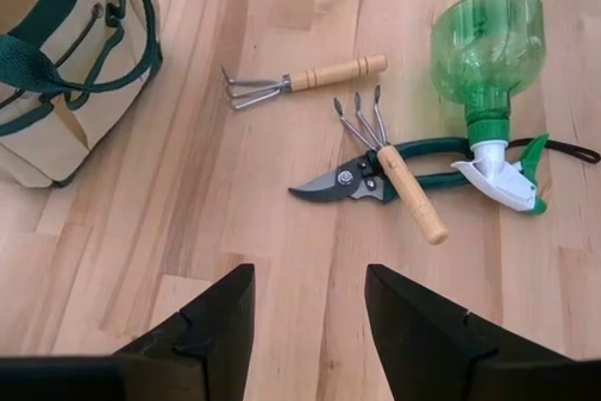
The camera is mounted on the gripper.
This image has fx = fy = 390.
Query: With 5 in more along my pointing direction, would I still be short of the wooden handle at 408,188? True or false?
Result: True
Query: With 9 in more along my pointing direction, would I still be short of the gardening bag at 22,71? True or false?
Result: False
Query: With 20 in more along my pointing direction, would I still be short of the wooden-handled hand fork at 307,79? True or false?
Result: False
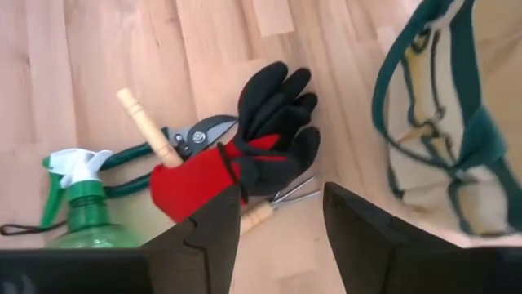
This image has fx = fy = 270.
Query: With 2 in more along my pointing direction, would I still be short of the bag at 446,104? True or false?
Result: True
